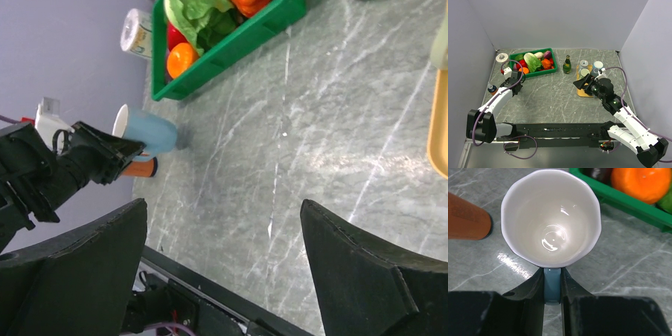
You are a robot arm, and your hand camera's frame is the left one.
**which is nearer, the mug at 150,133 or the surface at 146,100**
That's the mug at 150,133.

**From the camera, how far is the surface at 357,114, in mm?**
About 342 mm.

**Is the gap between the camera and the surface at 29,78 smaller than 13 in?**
No

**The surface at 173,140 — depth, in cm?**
Roughly 60.5 cm.

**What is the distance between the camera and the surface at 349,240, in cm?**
8.9 cm from the camera.

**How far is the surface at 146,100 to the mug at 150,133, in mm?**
Around 275 mm, point to point.

